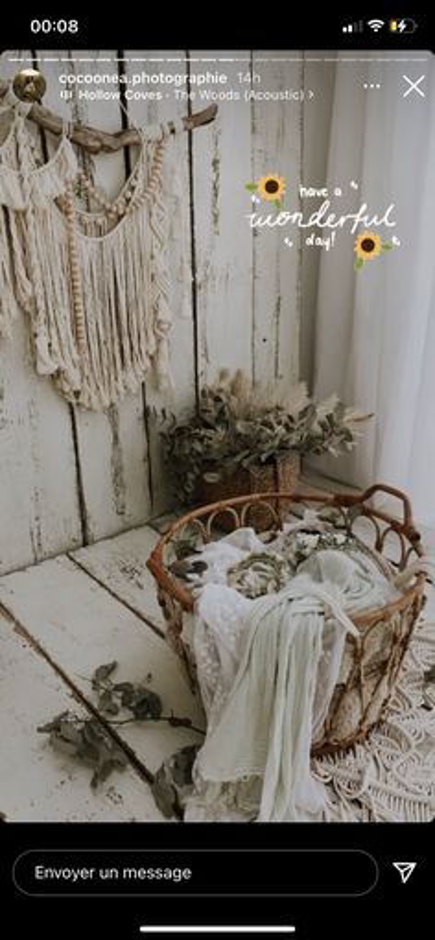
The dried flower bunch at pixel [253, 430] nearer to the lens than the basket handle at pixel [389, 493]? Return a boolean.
false
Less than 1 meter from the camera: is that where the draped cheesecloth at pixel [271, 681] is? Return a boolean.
false
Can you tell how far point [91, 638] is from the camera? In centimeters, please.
200.7
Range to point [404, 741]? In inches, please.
68.3
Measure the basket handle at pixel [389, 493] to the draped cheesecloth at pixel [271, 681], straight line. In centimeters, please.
51.4
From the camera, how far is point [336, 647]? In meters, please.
1.554
